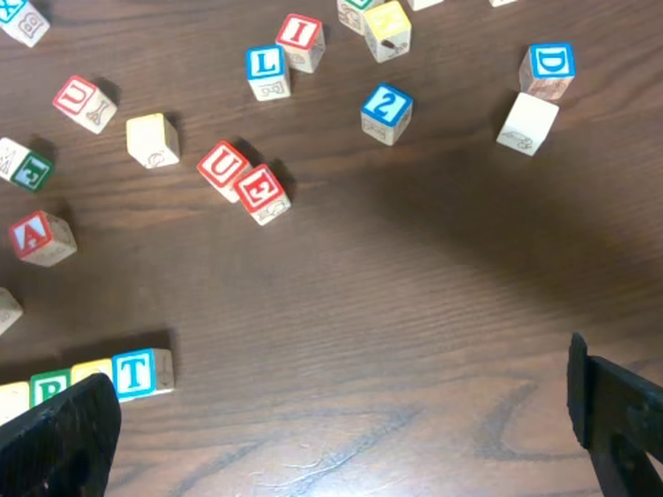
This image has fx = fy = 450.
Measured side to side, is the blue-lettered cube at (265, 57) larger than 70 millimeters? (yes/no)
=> No
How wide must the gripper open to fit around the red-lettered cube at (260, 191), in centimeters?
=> roughly 3.0 centimeters
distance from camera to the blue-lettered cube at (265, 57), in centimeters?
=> Maybe 36.0 centimeters.
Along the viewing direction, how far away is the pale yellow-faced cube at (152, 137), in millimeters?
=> The camera is 350 millimeters from the pale yellow-faced cube at (152, 137).
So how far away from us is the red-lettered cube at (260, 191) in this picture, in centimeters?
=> Estimated at 33.0 centimeters.
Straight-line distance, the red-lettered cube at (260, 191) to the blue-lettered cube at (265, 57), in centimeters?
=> About 11.5 centimeters.
